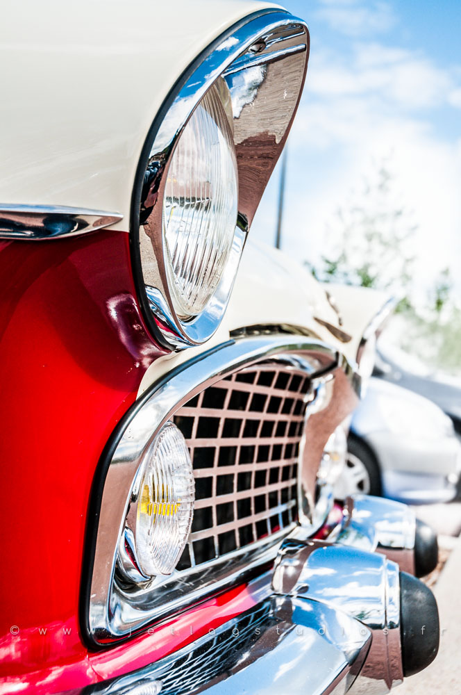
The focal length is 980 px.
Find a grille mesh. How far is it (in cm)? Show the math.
Position in the image: (243, 458)
Opposite edges: (219, 557), (265, 365)
Size in pixels = √((265 − 219)² + (557 − 365)²) = 197 px
True size ≈ 18.8 cm
Distance from the camera = focal length × true size ÷ size in pixels = 980 × 18.8 ÷ 197 = 93.5 cm
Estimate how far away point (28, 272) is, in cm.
62.5
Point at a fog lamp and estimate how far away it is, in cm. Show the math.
Position in the image: (163, 503)
Opposite edges: (156, 574), (171, 422)
Size in pixels = √((171 − 156)² + (574 − 422)²) = 153 px
True size ≈ 11.5 cm
Distance from the camera = focal length × true size ÷ size in pixels = 980 × 11.5 ÷ 153 = 73.7 cm
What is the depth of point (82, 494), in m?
0.670
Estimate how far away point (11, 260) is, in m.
0.618
